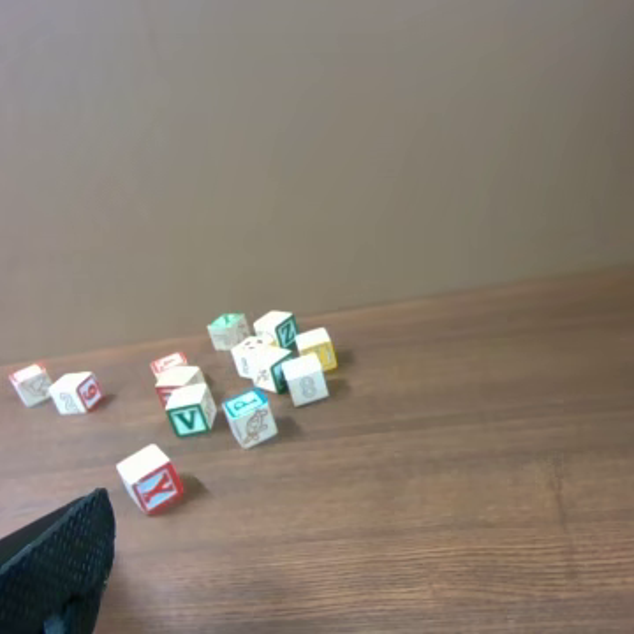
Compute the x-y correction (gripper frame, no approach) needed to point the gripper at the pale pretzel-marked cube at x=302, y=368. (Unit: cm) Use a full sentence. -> To line the gripper up with the pale pretzel-marked cube at x=302, y=368 in its own frame, it should move 7.5 centimeters to the left and 16.7 centimeters down.
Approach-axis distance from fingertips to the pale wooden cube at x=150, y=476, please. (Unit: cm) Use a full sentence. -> Ignoring sideways offset, the pale wooden cube at x=150, y=476 is ahead of the fingertips along the approach axis by 23.1 centimeters.
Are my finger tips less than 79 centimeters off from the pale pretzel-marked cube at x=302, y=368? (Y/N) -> Y
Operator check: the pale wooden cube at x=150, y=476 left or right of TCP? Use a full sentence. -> In the photo, the pale wooden cube at x=150, y=476 is found to the left of the gripper.
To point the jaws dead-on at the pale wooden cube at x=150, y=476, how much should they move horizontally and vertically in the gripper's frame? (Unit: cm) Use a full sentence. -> The sideways and vertical offset from the gripper's axis to the pale wooden cube at x=150, y=476 is 16.2 centimeters to the left and 18.6 centimeters down.
